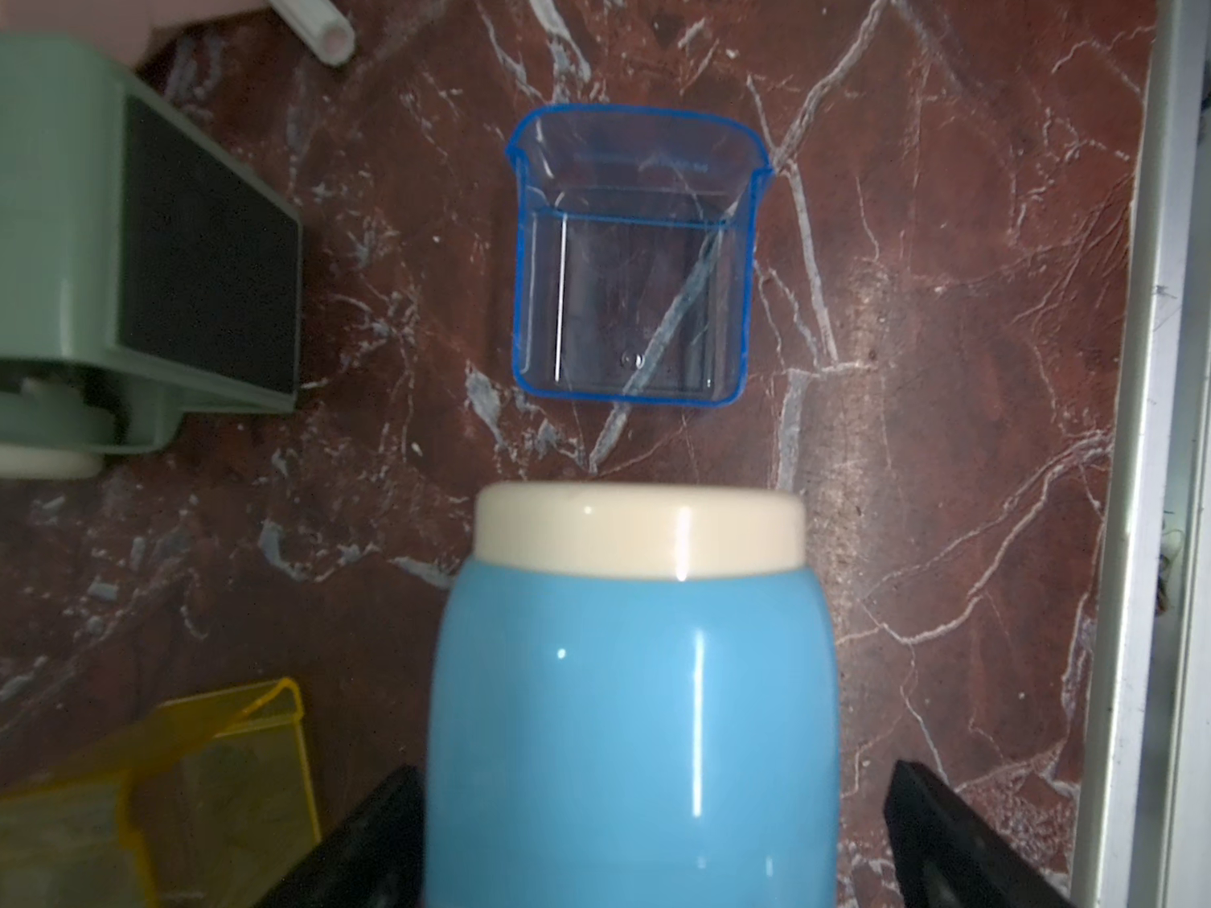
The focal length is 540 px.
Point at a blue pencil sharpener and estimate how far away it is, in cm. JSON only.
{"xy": [633, 709], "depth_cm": 5.6}
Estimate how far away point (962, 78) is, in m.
0.15
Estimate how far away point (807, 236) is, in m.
0.15
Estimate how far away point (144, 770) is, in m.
0.10
